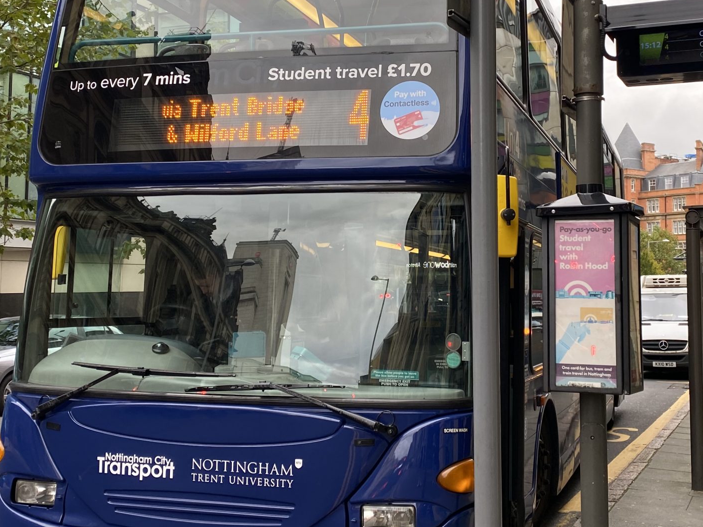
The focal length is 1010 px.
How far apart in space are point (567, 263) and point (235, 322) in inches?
66.3

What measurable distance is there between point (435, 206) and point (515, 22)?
76.0 inches

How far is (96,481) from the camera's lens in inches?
205

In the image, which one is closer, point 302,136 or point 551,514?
point 302,136

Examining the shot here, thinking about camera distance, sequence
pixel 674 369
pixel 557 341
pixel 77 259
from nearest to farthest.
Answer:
pixel 557 341, pixel 77 259, pixel 674 369

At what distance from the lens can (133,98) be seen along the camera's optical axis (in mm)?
5435

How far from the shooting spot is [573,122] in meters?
9.34

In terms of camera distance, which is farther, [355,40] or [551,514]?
[551,514]

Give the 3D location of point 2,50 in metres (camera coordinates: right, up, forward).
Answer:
(-6.41, 3.94, 18.97)

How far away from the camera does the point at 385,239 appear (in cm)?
498

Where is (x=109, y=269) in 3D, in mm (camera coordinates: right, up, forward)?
(-1267, -25, 5458)

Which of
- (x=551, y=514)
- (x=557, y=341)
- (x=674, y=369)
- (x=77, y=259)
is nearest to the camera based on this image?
(x=557, y=341)

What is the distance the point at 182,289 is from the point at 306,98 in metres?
1.15

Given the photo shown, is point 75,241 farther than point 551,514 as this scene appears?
No

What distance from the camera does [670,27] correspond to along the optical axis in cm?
580

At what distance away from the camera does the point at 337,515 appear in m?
4.86

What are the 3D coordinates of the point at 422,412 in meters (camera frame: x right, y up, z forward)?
(0.34, -0.70, 4.81)

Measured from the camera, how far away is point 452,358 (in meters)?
4.91

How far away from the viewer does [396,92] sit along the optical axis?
500cm

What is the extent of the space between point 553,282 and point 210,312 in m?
1.73

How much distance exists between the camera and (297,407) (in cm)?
488

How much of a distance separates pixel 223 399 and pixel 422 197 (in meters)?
1.37

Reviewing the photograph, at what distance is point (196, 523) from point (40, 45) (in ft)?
51.4
